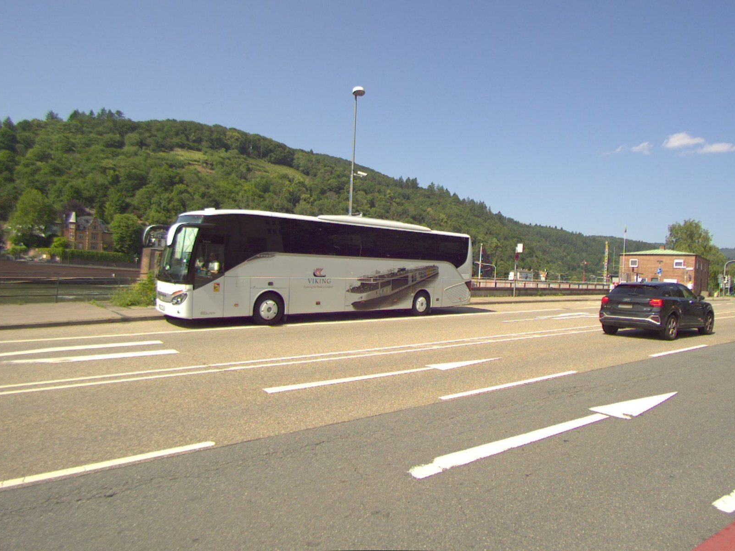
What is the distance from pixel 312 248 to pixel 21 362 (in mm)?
9284

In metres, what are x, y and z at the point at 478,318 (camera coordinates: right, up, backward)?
(4.09, -1.51, -16.44)

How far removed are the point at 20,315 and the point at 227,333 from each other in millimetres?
6063

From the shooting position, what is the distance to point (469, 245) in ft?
68.0

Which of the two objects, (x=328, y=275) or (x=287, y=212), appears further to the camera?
(x=328, y=275)

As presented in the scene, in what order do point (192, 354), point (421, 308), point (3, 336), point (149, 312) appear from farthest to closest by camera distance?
point (421, 308) > point (149, 312) > point (3, 336) > point (192, 354)

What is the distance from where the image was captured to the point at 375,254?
1699 centimetres

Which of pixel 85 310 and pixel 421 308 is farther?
pixel 421 308

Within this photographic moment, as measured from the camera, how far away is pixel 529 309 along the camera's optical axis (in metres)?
21.5

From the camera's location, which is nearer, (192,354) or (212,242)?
(192,354)

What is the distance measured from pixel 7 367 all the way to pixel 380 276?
11938 mm

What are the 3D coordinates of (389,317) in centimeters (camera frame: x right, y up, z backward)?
(80, -145, -1593)

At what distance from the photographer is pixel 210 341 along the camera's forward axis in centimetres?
994

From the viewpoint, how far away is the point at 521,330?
12.4 metres

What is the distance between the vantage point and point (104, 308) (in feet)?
47.3

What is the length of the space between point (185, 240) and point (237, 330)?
11.4 feet

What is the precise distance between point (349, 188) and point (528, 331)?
12.9 metres

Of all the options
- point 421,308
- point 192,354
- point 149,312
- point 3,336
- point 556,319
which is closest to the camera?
point 192,354

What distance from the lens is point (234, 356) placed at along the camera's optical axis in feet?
26.7

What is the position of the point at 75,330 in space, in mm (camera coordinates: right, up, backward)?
(-7129, -1303, -11274)

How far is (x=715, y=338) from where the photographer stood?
441 inches

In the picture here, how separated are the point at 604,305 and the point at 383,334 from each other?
6.40 meters

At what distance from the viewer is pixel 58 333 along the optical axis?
427 inches
